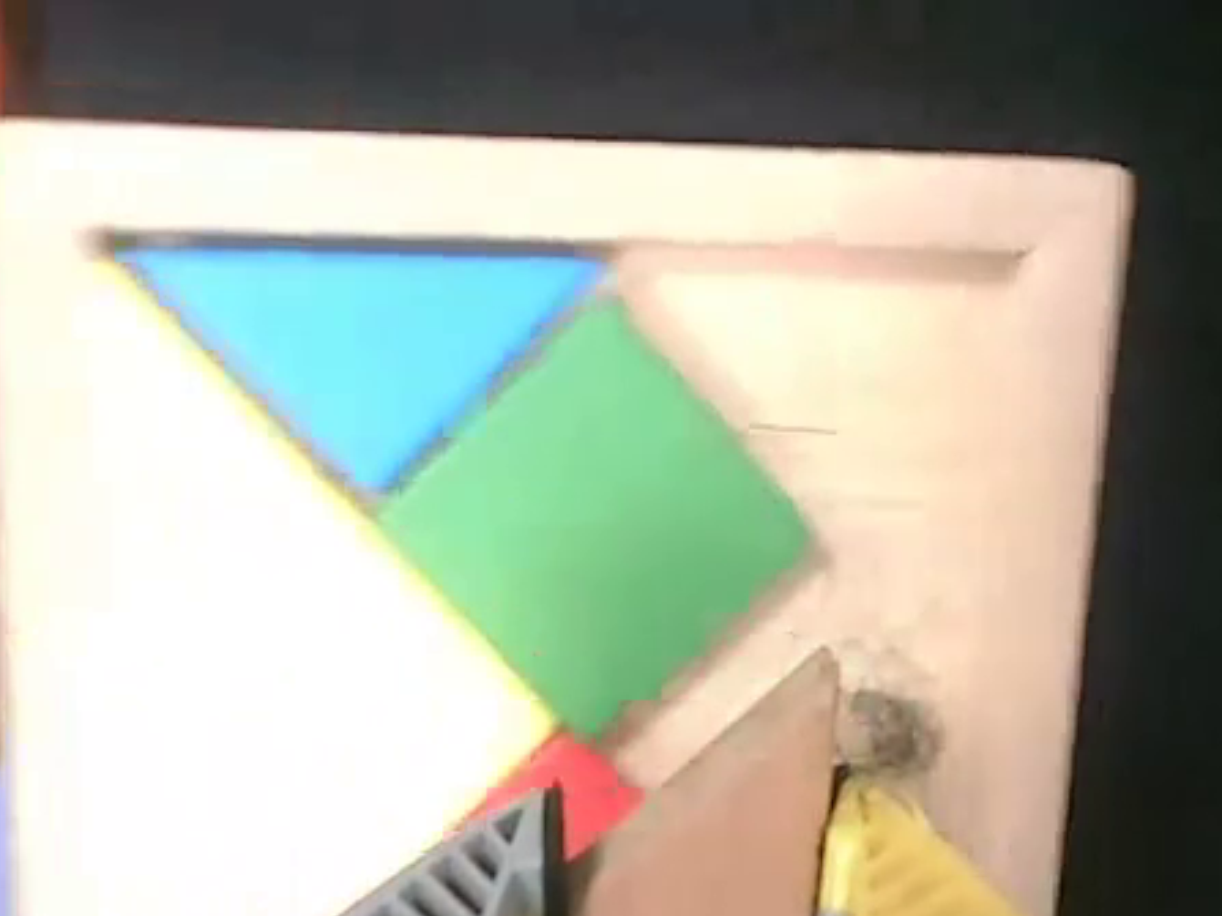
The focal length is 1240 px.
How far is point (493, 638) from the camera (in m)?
0.138
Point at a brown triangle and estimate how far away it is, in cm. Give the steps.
Pixel: (717, 903)
Opposite edges: (582, 861), (813, 887)
Apparent size = √((813 - 582)² + (887 - 861)²) = 232 px
Actual size ≈ 2.2 cm
Distance from the camera = focal length × actual size / apparent size = 1240 × 2.2 / 232 = 11.8 cm
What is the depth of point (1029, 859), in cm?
15.2
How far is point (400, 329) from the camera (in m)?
0.132
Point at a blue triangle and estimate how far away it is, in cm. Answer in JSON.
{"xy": [359, 343], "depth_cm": 13.2}
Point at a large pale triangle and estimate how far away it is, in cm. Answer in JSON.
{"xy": [200, 712], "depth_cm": 13.6}
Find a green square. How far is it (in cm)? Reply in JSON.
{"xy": [594, 545], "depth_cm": 13.7}
